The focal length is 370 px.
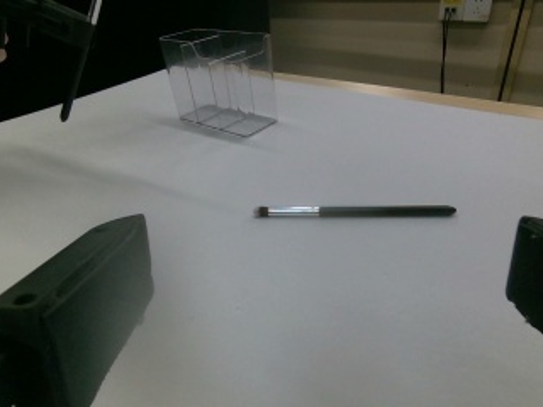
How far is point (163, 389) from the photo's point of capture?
185 mm

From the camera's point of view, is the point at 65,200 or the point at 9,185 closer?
the point at 65,200

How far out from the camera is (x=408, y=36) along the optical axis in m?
1.42

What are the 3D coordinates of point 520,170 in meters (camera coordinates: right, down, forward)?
(0.217, -0.029, 0.307)

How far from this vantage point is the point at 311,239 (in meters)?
0.27

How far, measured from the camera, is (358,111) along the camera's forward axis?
1.493ft

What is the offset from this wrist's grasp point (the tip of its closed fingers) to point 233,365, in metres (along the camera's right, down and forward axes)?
(-0.035, 0.077, 0.079)

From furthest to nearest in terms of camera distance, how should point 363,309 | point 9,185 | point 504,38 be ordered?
1. point 504,38
2. point 9,185
3. point 363,309

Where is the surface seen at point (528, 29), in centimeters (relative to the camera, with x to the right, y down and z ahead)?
(87.9, -59.6, 119.7)

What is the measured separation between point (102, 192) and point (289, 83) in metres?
0.34

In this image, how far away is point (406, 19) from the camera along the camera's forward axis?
1.40 metres

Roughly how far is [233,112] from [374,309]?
0.915 ft

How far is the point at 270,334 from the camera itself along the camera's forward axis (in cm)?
20.3

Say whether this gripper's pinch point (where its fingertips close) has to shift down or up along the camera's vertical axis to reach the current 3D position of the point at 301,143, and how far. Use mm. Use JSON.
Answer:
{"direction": "up", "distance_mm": 71}

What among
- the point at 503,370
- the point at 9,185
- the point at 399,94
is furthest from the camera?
the point at 399,94

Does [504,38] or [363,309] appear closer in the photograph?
[363,309]

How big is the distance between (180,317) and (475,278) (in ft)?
0.59

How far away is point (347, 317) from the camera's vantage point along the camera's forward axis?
0.20 metres

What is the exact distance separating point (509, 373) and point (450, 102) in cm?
42.6

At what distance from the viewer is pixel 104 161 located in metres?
0.41

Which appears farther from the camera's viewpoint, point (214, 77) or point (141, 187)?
point (214, 77)

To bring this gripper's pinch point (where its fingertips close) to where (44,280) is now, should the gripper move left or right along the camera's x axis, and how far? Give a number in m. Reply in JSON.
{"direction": "left", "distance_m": 0.052}

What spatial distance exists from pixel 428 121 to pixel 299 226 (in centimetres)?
23.3

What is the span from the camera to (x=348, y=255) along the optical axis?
24.7 cm

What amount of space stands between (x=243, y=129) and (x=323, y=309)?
26.2 cm

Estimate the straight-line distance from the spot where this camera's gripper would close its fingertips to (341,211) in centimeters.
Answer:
17.5

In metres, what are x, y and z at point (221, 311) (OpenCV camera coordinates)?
(-0.029, 0.064, 0.221)
